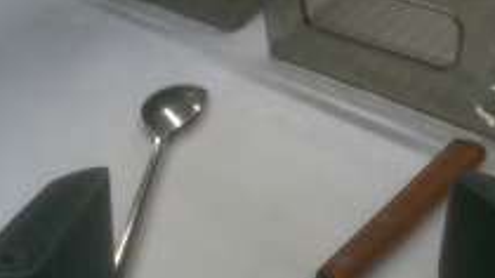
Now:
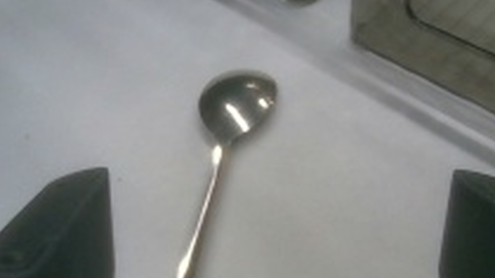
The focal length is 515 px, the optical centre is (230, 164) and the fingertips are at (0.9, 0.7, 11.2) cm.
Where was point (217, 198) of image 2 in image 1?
[155, 180]
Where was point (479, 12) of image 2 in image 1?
[364, 17]
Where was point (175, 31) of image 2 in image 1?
[122, 59]
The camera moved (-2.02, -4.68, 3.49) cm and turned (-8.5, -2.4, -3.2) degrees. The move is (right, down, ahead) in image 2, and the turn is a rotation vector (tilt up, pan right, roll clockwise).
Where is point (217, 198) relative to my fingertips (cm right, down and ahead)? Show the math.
In image 1: (155, 180)
Lens distortion: small
Without the rotation = (155, 180) rotated by (8.5, 2.4, 3.2) degrees = (178, 100)
Parallax in y = 100 - 198 = -98 px
Pixels from centre = 100 - 164 = -64 px
Depth = (focal length * move down - pixels from centre * move ahead) / parallax = (515 * (-4.68) - (-64) * 3.49) / (-98) = (-2410.2 - (-223.36)) / (-98) = -2186.84 / (-98) = 22.3 cm
Right of the camera = (x - centre x) * depth / focal length = (217 - 230) * 22.3 / 515 = -0.6 cm
Down from the camera = (y - centre y) * depth / focal length = (198 - 164) * 22.3 / 515 = 1.5 cm
Offset = (right, down, depth) - fingertips = (-0.6, 1.5, 22.3) - (0.9, 0.7, 11.2) = (-1.5, 0.8, 11.1) cm
Would closing now pinch that exact spot? no
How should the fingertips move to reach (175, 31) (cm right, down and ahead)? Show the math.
In image 1: (122, 59)
Lens distortion: small
Without the rotation = (122, 59) rotated by (8.5, 2.4, 3.2) degrees = (149, -28)
Parallax in y = -28 - 31 = -59 px
Pixels from centre = -28 - 164 = -192 px
Depth = (focal length * move down - pixels from centre * move ahead) / parallax = (515 * (-4.68) - (-192) * 3.49) / (-59) = (-2410.2 - (-670.08)) / (-59) = -1740.12 / (-59) = 29.5 cm
Right of the camera = (x - centre x) * depth / focal length = (175 - 230) * 29.5 / 515 = -3.2 cm
Down from the camera = (y - centre y) * depth / focal length = (31 - 164) * 29.5 / 515 = -7.6 cm
Offset = (right, down, depth) - fingertips = (-3.2, -7.6, 29.5) - (0.9, 0.7, 11.2) = (-4.1, -8.3, 18.3) cm
Would closing now pinch that exact spot? no
